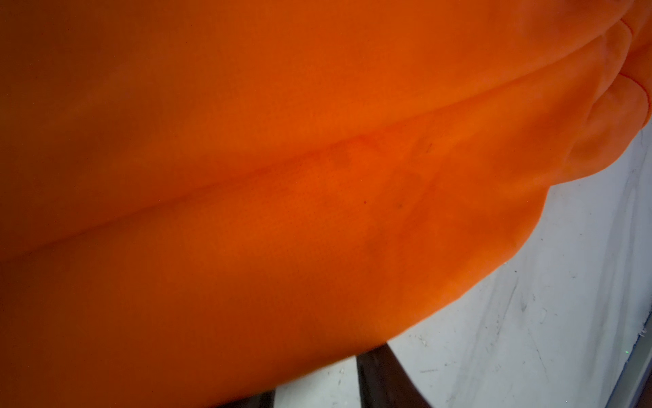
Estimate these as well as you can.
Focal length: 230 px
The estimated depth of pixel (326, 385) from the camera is 10.5cm.
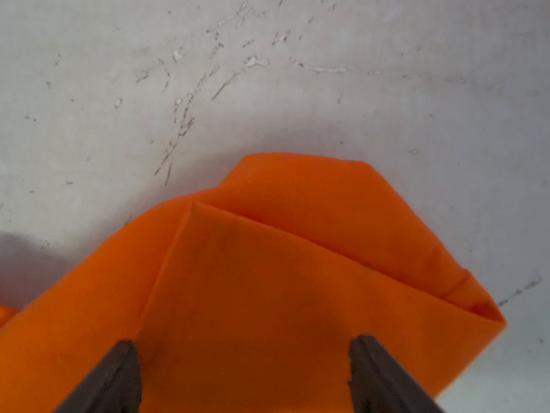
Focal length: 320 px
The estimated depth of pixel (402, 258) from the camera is 11.2cm.
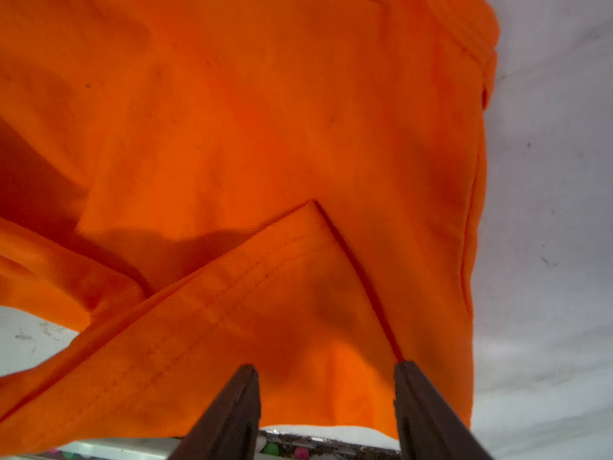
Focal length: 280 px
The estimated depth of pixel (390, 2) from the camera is 9.6cm.
